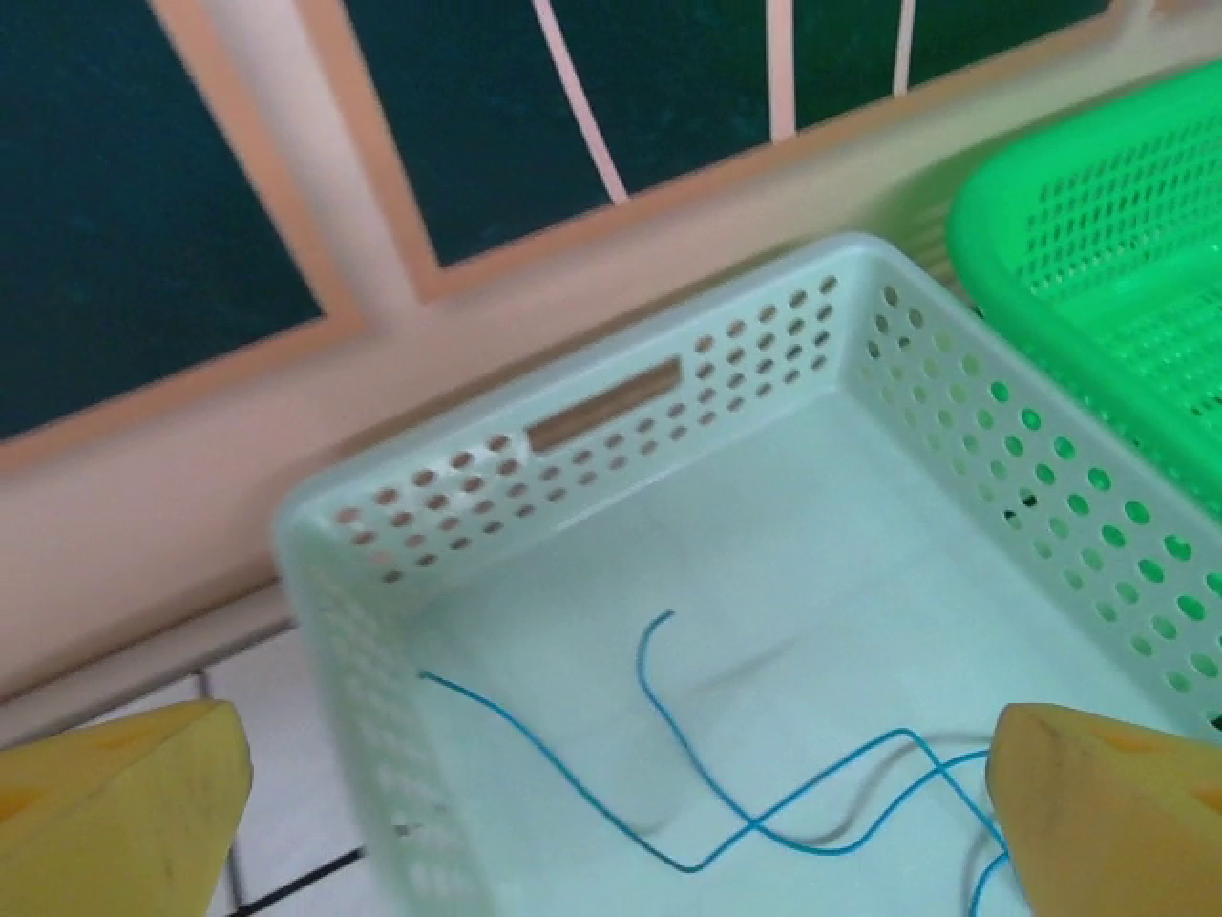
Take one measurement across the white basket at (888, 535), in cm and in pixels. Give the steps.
True span ~ 24.9 cm
Edge pixels: (364, 822), (1136, 459)
Apparent span = sqrt((1136 - 364)**2 + (822 - 459)**2) = 853 px
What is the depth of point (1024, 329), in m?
0.25
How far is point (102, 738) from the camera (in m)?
0.08
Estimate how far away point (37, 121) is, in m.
0.19
